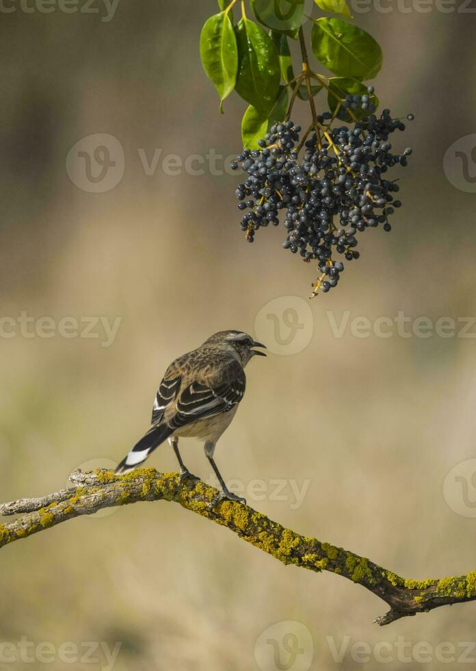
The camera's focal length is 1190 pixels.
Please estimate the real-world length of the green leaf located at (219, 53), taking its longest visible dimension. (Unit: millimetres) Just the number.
92

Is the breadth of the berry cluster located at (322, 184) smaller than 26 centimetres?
Yep.

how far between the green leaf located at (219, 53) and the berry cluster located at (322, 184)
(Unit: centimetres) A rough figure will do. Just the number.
16

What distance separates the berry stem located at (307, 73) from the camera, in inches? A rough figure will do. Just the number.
44

